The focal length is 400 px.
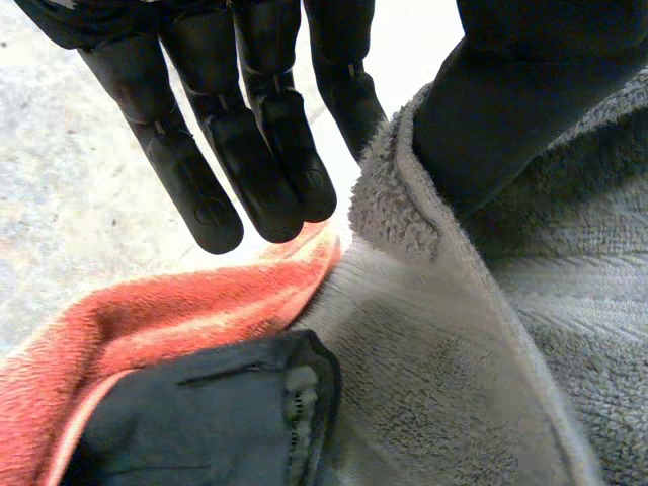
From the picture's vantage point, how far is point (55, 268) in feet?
1.649

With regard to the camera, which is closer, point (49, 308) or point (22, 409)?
point (22, 409)

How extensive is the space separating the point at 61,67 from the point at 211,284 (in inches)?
17.42

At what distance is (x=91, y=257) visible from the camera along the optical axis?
521 mm

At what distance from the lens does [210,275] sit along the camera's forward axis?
20.8 cm

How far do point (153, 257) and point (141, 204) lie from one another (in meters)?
0.076

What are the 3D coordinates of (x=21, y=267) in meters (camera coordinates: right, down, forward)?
(-0.374, 0.026, 0.485)

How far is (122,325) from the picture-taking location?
0.606ft

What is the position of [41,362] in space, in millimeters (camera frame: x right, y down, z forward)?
(-114, 47, 158)

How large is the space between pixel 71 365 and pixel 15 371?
0.060 ft

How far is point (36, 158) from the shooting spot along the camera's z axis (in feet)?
1.566

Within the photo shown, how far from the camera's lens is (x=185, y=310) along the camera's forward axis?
19.8 centimetres

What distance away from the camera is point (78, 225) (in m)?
0.509

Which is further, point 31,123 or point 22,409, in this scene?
point 31,123

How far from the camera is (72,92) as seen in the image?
48.6 centimetres

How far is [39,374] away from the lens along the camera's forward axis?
15.6 cm

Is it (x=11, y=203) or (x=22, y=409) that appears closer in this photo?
(x=22, y=409)

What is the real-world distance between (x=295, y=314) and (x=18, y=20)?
0.503m

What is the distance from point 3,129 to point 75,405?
0.453 metres

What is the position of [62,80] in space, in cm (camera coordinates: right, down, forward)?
(-31.9, -20.2, 47.8)
